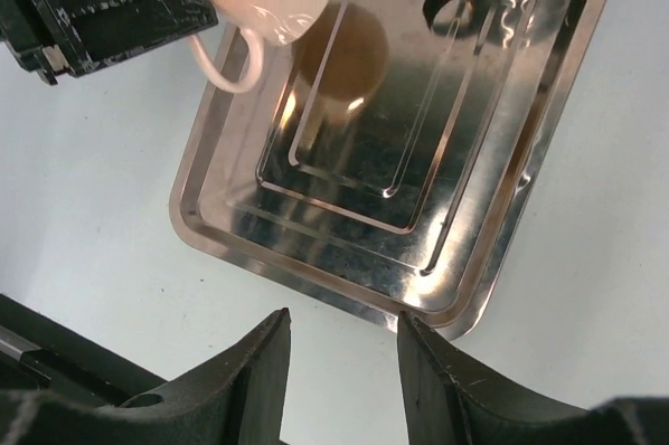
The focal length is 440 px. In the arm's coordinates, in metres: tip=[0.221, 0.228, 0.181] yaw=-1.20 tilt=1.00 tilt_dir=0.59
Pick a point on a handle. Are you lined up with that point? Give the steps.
Handle: pixel (255, 44)
Spot straight below the gripper: (421, 312)
Gap right in the picture ≈ -0.091 m
Gap up in the picture ≈ 0.173 m
Picture right, in the arm's axes = (cos(yaw), sin(yaw)) = (cos(-1.20), sin(-1.20)) = (0.362, -0.932)
Picture up, in the arm's axes = (-sin(yaw), cos(yaw)) = (0.932, 0.362)
Move = gap right * picture right + gap up * picture up = -0.091 * (0.362, -0.932) + 0.173 * (0.932, 0.362) = (0.128, 0.147) m
Target = tip + move = (0.221, 0.228) + (0.128, 0.147) = (0.349, 0.375) m
Distance to move = sqrt(0.128^2 + 0.147^2) = 0.195 m
Lined up (within 0.02 m)? 0.195 >= 0.02, so no
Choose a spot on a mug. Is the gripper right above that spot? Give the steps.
Mug: pixel (278, 21)
Spot straight below the gripper: (421, 312)
Gap right in the picture ≈ -0.070 m
Gap up in the picture ≈ 0.177 m
Picture right, in the arm's axes = (cos(yaw), sin(yaw)) = (cos(-1.20), sin(-1.20)) = (0.362, -0.932)
Picture up, in the arm's axes = (-sin(yaw), cos(yaw)) = (0.932, 0.362)
Move = gap right * picture right + gap up * picture up = -0.070 * (0.362, -0.932) + 0.177 * (0.932, 0.362) = (0.140, 0.129) m
Target = tip + move = (0.221, 0.228) + (0.140, 0.129) = (0.361, 0.357) m
Distance to move = sqrt(0.140^2 + 0.129^2) = 0.190 m
Lined up (within 0.02 m)? 0.190 >= 0.02, so no
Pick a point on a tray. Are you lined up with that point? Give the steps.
Tray: pixel (365, 181)
Spot straight below the gripper: (421, 312)
Gap right in the picture ≈ -0.037 m
Gap up in the picture ≈ 0.094 m
Picture right, in the arm's axes = (cos(yaw), sin(yaw)) = (cos(-1.20), sin(-1.20)) = (0.362, -0.932)
Picture up, in the arm's axes = (-sin(yaw), cos(yaw)) = (0.932, 0.362)
Move = gap right * picture right + gap up * picture up = -0.037 * (0.362, -0.932) + 0.094 * (0.932, 0.362) = (0.074, 0.069) m
Target = tip + move = (0.221, 0.228) + (0.074, 0.069) = (0.295, 0.297) m
Distance to move = sqrt(0.074^2 + 0.069^2) = 0.101 m
Lined up (within 0.02 m)? 0.101 >= 0.02, so no
